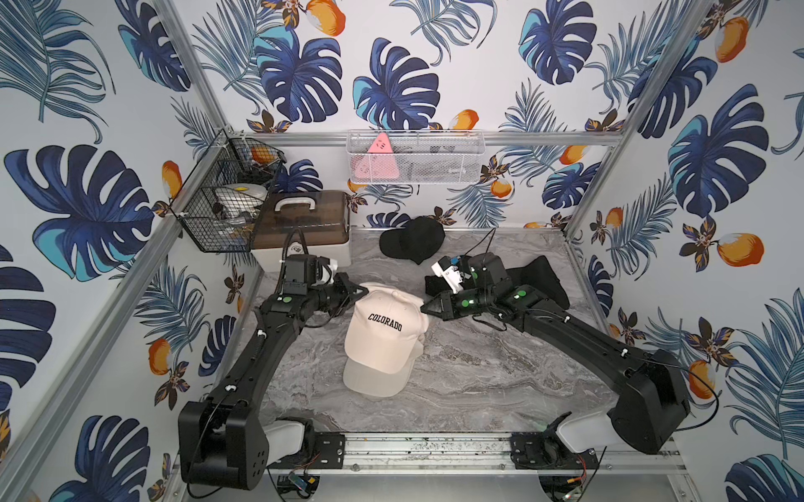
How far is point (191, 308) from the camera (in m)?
0.817
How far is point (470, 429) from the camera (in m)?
0.796
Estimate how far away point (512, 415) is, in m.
0.819
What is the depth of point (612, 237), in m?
1.025
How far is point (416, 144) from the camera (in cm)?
94.5
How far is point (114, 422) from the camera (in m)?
0.589
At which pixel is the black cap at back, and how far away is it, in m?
(425, 234), 1.190 m
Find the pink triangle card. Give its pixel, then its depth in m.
(379, 163), 0.905 m
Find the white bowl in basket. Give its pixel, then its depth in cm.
(245, 201), 81.8 cm
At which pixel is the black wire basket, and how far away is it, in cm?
(221, 210), 85.3 cm
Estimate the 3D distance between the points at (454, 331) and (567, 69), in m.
0.778
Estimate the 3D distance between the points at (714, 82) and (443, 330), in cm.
87.6
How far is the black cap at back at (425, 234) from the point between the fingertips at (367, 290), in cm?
45.9
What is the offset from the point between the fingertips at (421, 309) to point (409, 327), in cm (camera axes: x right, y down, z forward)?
-2.8, 4.0, -1.5
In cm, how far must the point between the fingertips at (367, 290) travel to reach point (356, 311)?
6.2
